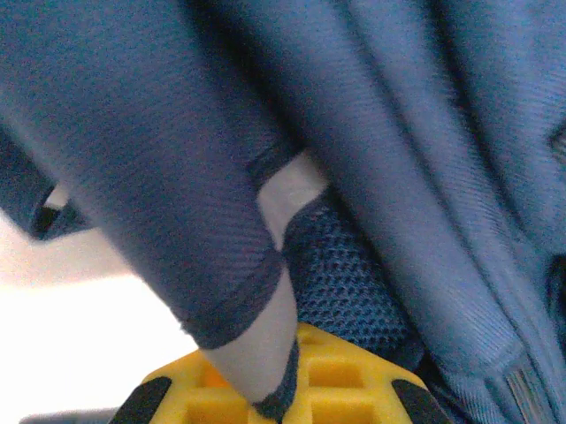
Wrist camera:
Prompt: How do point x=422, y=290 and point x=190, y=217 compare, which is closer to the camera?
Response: point x=190, y=217

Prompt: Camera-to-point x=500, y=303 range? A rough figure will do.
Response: 82mm

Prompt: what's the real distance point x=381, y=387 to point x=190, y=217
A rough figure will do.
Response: 45mm

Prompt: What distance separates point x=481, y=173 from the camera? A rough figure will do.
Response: 76mm

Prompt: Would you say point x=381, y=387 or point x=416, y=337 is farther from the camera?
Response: point x=416, y=337

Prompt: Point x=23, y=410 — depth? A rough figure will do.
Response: 110mm

